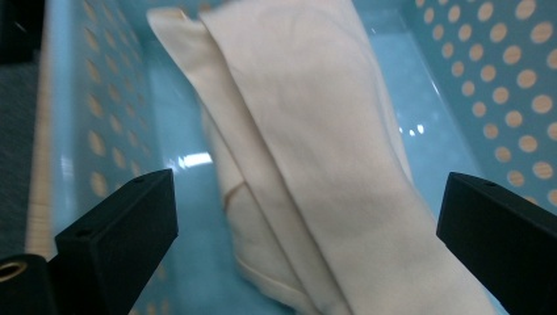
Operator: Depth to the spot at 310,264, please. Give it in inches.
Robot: Somewhere near 4.9 inches.
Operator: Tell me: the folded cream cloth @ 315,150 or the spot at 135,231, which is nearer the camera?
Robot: Looks like the spot at 135,231.
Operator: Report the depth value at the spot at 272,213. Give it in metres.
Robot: Depth: 0.136 metres.
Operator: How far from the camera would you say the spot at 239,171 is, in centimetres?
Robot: The spot at 239,171 sits about 14.4 centimetres away.
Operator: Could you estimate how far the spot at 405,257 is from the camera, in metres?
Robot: 0.116 metres from the camera.
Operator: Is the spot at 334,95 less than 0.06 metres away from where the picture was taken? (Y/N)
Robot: N
